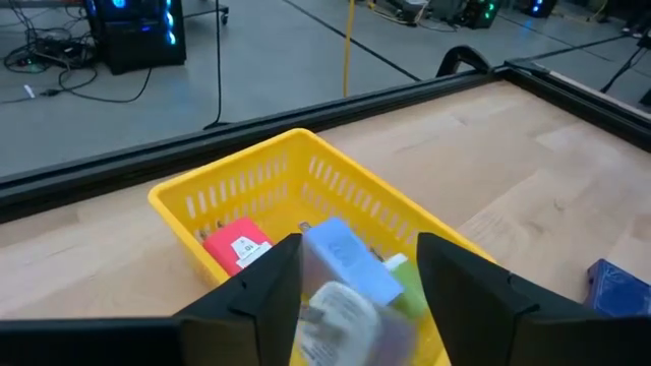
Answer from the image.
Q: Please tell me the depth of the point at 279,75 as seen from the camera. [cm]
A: ~223 centimetres
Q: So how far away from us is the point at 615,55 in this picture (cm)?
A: ~415 centimetres
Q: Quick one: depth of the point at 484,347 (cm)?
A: ~7 centimetres
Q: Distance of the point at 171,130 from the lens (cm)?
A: ~163 centimetres
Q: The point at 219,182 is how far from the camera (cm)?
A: ~20 centimetres
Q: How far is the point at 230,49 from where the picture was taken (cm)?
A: ~241 centimetres
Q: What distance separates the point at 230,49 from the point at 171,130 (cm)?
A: ~107 centimetres
